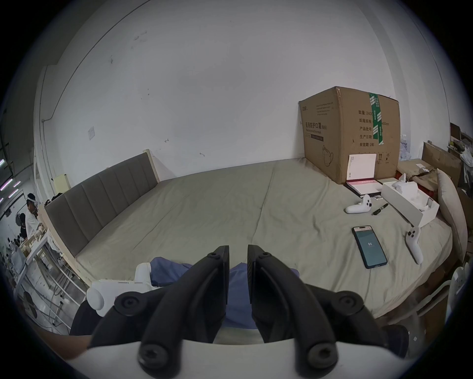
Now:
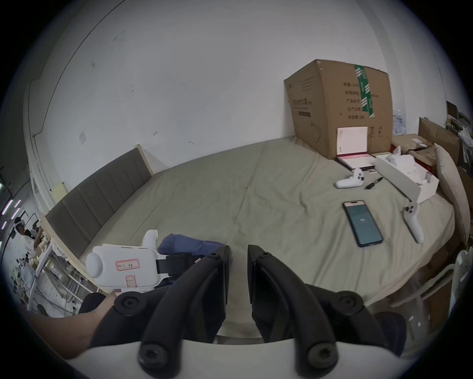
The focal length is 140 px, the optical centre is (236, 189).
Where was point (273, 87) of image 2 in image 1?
[288, 108]
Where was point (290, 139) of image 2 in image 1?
[300, 160]
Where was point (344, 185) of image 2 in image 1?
[353, 210]
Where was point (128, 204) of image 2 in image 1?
[132, 209]
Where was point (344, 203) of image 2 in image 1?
[354, 228]
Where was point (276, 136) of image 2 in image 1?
[286, 157]
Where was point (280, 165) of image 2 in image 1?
[293, 187]
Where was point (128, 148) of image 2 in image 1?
[137, 152]
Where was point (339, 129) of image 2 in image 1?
[351, 156]
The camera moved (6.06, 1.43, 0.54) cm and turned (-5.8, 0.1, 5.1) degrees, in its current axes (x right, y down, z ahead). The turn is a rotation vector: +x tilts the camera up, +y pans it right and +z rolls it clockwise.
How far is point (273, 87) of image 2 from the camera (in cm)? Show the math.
Match in image 1: (288, 108)
Lens distortion: too large to triangulate
Depth ≈ 90.9 cm
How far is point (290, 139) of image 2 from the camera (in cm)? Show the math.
Match in image 1: (300, 160)
Lens distortion: too large to triangulate
Depth ≈ 101.3 cm
